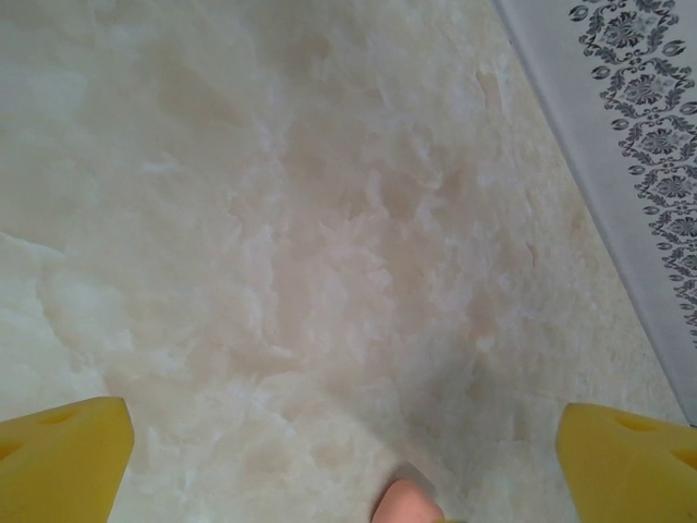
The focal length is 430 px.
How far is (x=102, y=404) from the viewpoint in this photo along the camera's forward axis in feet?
0.279

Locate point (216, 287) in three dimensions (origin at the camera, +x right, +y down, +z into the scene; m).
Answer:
(-0.065, 0.011, 0.224)

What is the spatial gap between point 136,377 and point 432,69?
0.936 ft

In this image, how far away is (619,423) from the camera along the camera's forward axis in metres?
0.078

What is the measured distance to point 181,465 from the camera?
214mm

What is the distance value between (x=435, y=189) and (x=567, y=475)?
0.836 feet

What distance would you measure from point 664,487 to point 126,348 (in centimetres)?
20.1

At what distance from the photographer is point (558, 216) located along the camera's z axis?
0.436 m

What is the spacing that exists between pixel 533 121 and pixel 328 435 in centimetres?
33.7

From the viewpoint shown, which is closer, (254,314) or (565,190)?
(254,314)

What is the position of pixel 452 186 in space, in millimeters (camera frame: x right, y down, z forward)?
(87, -61, 335)

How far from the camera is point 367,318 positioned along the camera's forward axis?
11.25 inches

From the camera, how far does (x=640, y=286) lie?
22.41 inches

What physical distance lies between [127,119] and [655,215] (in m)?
0.533

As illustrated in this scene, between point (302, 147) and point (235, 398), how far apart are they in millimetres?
147

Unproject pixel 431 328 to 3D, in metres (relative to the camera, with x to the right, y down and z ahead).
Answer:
(0.068, 0.048, 0.324)

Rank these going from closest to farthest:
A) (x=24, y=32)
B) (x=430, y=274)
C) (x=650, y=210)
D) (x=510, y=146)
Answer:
(x=24, y=32), (x=430, y=274), (x=510, y=146), (x=650, y=210)

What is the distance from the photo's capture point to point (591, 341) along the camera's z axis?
487 mm

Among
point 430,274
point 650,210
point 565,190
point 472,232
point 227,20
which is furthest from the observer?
point 650,210

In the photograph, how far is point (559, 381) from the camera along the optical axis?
0.443 m

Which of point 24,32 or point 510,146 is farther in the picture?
point 510,146

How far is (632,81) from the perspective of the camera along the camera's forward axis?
1.266ft

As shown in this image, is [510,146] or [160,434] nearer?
[160,434]
